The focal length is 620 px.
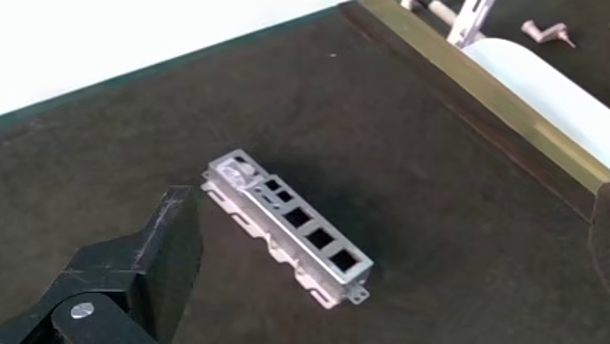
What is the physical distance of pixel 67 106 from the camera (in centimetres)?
44.5

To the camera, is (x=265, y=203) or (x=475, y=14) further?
(x=475, y=14)

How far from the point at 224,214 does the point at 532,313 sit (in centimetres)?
22.2

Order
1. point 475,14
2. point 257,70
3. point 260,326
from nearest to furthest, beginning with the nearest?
point 260,326 < point 257,70 < point 475,14

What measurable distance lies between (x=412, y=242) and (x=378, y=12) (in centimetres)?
28.4

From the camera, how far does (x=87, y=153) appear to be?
42.4cm

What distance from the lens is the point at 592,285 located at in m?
0.44

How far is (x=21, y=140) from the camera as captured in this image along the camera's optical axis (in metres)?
0.42

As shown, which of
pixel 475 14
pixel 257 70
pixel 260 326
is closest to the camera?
pixel 260 326

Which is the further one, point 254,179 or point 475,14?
point 475,14

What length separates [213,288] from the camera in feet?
1.25

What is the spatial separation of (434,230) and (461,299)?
6.0 cm

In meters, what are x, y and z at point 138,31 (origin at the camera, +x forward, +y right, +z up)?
(0.568, -0.148, 0.126)

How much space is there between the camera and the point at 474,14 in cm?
73.5

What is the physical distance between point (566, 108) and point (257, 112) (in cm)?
36.7

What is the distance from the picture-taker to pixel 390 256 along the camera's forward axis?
427mm

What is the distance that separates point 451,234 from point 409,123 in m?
0.12

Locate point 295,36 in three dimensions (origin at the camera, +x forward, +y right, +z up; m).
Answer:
(0.565, -0.007, 0.124)

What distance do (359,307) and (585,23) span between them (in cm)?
144.3

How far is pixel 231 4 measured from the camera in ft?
2.05

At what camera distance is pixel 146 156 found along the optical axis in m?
0.44

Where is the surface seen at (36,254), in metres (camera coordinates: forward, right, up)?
(0.369, -0.154, -0.047)

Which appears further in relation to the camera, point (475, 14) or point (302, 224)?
point (475, 14)
